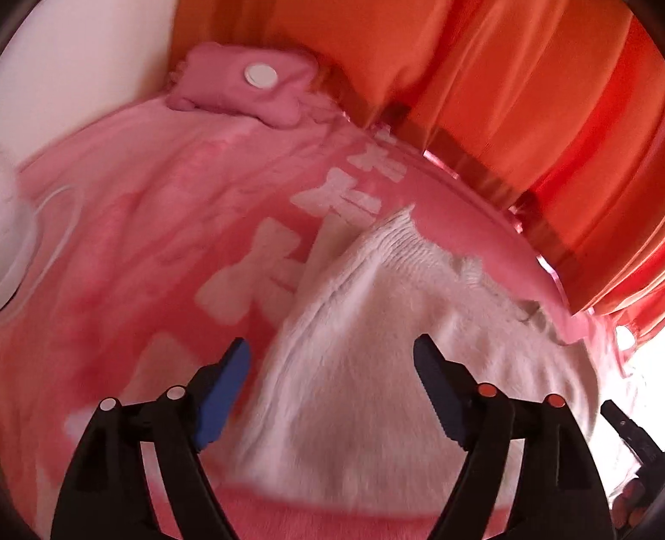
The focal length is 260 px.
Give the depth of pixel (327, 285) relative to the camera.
Around 17.5 centimetres.
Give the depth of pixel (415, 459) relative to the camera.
Around 12.7 centimetres.
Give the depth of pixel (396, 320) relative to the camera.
Around 18.6 centimetres.
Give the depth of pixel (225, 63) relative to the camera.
Around 30.0 centimetres.
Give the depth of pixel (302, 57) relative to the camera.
Around 33.9 centimetres.
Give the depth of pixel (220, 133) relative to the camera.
Around 30.5 centimetres.
